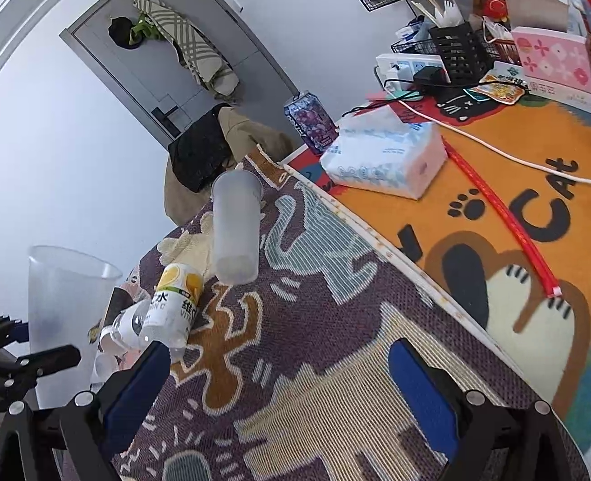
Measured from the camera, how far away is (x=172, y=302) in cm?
31.6

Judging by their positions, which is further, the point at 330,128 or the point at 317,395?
the point at 330,128

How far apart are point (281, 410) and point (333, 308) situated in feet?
0.33

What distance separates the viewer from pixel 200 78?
1.33m

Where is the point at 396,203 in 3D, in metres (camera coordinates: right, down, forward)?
(0.113, -0.043, 0.297)

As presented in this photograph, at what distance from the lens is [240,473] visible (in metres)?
0.16

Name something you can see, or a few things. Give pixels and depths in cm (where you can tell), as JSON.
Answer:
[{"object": "purple patterned cloth", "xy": [301, 358], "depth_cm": 22.0}, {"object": "tissue pack", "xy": [381, 155], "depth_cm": 27.4}, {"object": "drink can", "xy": [309, 119], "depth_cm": 43.3}, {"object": "orange cat-print mat", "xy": [526, 232]}, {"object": "yellow-labelled bottle", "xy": [177, 299], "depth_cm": 32.2}]

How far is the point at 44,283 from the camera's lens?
133 millimetres

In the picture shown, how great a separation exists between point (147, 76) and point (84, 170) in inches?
28.09

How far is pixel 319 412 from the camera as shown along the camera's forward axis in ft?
0.58

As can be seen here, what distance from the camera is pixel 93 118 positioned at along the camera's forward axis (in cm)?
124.5

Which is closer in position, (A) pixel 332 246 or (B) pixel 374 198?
(A) pixel 332 246

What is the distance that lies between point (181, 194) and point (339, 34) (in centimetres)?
90.3

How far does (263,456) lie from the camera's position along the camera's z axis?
0.17 metres

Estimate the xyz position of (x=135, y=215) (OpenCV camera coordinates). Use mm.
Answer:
(-1051, -180, 1611)

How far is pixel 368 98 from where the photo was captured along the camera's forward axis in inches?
22.12

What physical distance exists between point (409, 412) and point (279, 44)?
167.3cm
